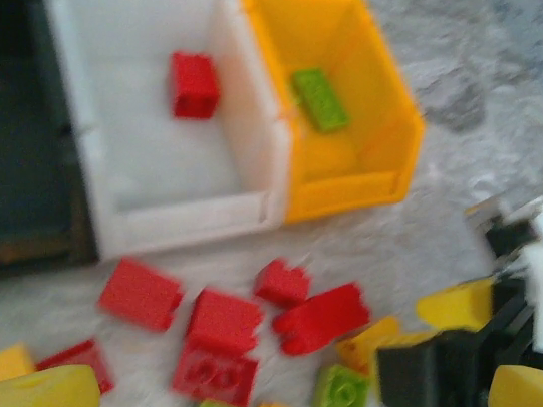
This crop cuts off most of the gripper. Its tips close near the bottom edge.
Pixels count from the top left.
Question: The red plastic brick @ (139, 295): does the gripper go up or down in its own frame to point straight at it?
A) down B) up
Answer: A) down

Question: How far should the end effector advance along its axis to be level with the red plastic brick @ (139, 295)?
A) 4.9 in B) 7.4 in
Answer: A) 4.9 in

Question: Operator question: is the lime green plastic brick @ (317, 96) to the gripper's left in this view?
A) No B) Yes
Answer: A) No

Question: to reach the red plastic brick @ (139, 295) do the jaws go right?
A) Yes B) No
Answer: B) No

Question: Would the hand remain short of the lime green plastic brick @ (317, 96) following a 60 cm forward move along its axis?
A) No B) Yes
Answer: A) No

